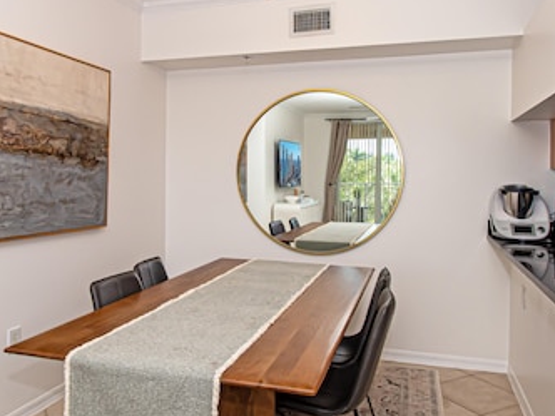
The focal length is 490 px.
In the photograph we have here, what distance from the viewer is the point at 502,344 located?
3.45m

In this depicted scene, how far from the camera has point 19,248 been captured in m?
2.60

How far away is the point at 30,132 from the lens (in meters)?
2.56

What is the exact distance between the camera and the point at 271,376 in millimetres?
1433

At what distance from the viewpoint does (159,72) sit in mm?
3927

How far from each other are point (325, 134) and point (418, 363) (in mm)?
1808

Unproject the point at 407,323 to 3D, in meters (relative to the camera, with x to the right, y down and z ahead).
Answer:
(0.94, 0.83, 3.59)

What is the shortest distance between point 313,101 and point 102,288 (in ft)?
7.16

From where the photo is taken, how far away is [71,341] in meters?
1.69

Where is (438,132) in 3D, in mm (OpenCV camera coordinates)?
(1145, -541, 3482)

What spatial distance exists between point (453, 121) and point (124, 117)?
235cm

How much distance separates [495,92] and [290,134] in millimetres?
1490

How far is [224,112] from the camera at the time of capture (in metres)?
3.92

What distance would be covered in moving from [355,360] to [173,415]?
2.46 feet

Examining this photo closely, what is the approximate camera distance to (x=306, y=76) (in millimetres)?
3712

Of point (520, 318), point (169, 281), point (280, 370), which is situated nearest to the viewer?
point (280, 370)

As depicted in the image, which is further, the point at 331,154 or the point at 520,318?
the point at 331,154

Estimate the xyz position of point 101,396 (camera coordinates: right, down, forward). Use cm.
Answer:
(-56, 59, 154)

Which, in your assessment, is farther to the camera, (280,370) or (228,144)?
(228,144)

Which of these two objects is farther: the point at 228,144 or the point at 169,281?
the point at 228,144

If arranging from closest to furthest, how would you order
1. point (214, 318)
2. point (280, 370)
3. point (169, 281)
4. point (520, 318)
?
1. point (280, 370)
2. point (214, 318)
3. point (169, 281)
4. point (520, 318)

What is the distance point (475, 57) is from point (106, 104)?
255cm

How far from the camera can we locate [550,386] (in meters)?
2.32
